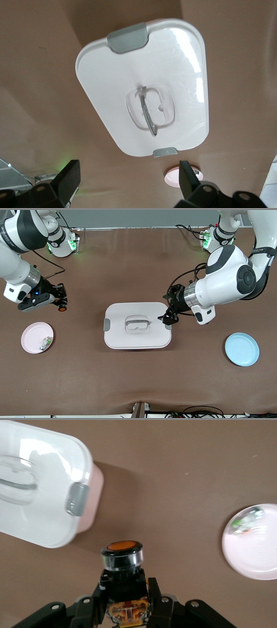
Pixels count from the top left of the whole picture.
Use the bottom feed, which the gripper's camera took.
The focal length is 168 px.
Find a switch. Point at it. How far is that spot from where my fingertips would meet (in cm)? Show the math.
Where the fingertips would meet: at (128, 585), depth ≈ 16.4 cm
Switch: at (122, 558), depth ≈ 12.7 cm
Forward = object depth − fingertip depth = 12.7 − 16.4 = -3.7 cm
Right of the fingertips ≈ -0.2 cm
Down from the fingertips ≈ -3.4 cm
Distance = √(forward² + right² + down²) = √((-3.7)² + (-0.2)² + (-3.4)²) = 5.0 cm
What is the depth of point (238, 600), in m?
0.435
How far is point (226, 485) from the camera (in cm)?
42.9
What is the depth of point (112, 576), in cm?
13.5
